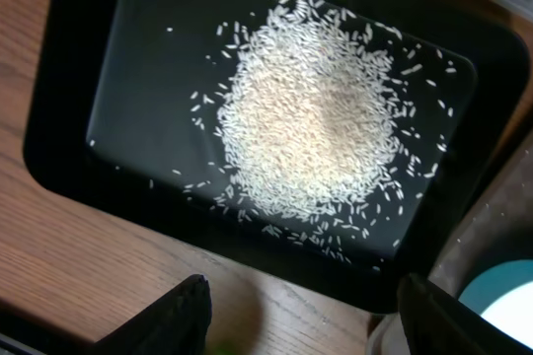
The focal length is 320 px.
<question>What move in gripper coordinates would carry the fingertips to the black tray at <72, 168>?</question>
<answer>6.5 in to the left, 0.9 in down and 5.4 in forward</answer>
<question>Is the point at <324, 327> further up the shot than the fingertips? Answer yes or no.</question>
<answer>no</answer>
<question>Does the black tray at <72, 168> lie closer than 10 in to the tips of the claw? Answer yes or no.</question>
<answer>yes</answer>
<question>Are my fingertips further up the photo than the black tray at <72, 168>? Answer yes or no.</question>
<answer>no</answer>
